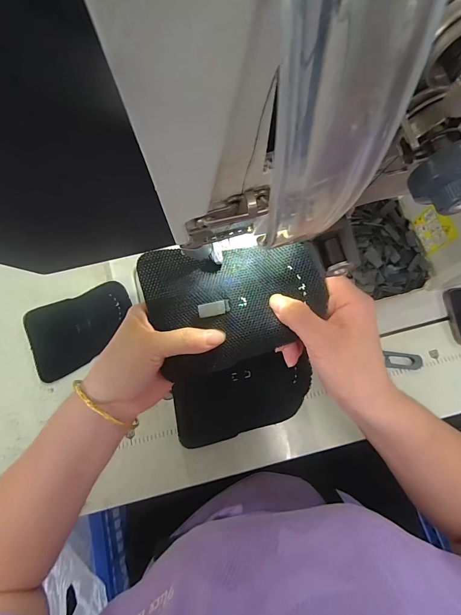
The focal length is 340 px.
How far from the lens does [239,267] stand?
28.3 cm

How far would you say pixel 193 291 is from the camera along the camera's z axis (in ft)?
0.924

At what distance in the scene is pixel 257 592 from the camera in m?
0.221

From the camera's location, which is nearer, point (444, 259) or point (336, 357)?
point (336, 357)

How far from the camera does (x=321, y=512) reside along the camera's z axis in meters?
0.266

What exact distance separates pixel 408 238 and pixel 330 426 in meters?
0.261

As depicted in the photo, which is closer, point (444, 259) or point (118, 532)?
point (444, 259)

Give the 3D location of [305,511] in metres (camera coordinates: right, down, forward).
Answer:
(0.059, 0.162, 0.271)

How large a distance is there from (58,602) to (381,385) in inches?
19.56

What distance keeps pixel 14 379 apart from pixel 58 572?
10.40 inches

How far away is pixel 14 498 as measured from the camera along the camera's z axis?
0.271 meters

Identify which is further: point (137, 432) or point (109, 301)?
point (109, 301)

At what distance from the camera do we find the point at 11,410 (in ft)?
1.417

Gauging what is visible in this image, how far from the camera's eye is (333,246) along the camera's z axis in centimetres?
15.2

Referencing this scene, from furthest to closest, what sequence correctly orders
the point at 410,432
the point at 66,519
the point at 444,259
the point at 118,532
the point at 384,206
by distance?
the point at 118,532
the point at 384,206
the point at 444,259
the point at 66,519
the point at 410,432

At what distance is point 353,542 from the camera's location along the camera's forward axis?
0.782ft

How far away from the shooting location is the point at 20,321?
1.559 feet

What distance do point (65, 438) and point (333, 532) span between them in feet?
0.689

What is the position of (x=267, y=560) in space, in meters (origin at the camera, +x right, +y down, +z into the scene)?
(0.025, 0.176, 0.238)

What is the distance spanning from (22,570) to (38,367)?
232mm

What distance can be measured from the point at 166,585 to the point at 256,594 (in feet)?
0.206

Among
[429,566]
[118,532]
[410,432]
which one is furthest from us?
[118,532]

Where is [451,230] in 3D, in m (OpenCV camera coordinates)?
(0.248, -0.086, 0.383)
